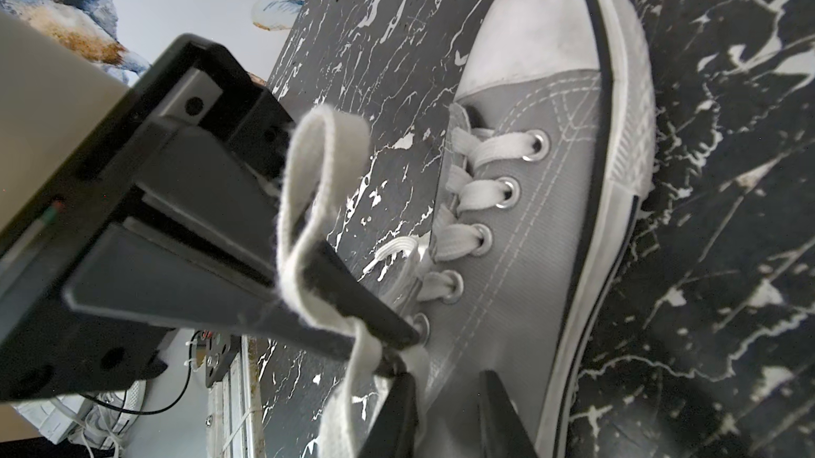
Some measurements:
What about the white toe cap at (534, 37), within 0.06 m of the jaw tips?
A: Yes B: No
Answer: B
please estimate depth for the shoe at (548, 153)
A: 0.185 m B: 0.036 m C: 0.107 m D: 0.062 m
Answer: C
If I want the jaws centered on the shoe at (548, 153) vertically in the wrist view, how far up or down do I go?
A: 0.048 m up B: 0.048 m down
Answer: A
Give the horizontal offset in the image from the fingertips to the shoe at (548, 153).
A: 0.025 m to the left B: 0.025 m to the right
Answer: B
